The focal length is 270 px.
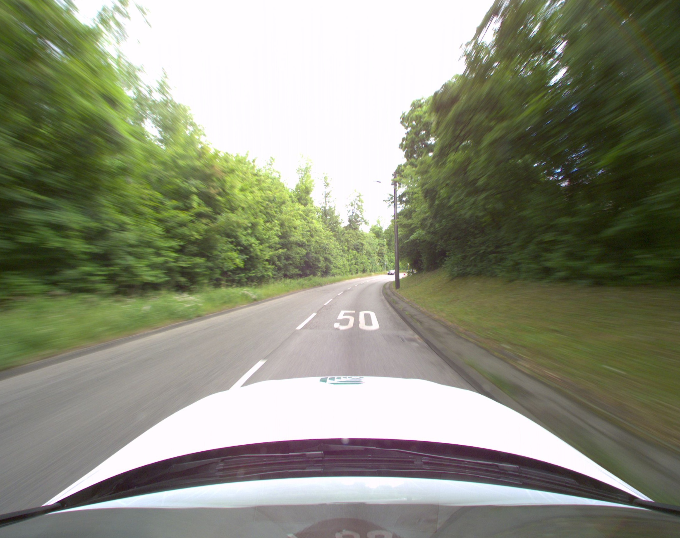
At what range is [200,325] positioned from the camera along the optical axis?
789 centimetres

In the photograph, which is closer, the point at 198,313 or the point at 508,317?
the point at 508,317

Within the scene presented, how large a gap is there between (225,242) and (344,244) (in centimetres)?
4323

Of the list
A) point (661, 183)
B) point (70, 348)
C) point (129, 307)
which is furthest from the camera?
point (129, 307)

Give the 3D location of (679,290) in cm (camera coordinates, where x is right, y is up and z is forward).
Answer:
(536, -34, 431)

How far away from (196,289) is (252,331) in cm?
703

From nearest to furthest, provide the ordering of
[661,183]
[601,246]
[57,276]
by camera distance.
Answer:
[661,183] → [601,246] → [57,276]

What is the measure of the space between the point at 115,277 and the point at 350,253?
5030 centimetres

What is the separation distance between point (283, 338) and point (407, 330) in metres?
3.36

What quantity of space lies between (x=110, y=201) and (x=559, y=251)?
12197 millimetres

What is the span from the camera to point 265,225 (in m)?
18.2

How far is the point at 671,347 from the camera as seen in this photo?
10.8 ft

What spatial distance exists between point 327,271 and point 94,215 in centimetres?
3532

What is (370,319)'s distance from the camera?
30.8 feet

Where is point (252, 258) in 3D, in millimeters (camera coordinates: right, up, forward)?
(-5785, 635, 17789)

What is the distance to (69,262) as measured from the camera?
6.67m

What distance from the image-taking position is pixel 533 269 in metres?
7.84

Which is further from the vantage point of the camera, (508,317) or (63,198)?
(63,198)

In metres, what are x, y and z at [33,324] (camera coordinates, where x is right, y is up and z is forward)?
(-5.38, -0.97, 4.69)

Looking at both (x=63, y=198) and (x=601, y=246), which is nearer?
(x=601, y=246)

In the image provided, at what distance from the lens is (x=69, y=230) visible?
7.35 metres

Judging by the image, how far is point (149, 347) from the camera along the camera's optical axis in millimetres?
5556

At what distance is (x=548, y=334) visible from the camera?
4779 millimetres
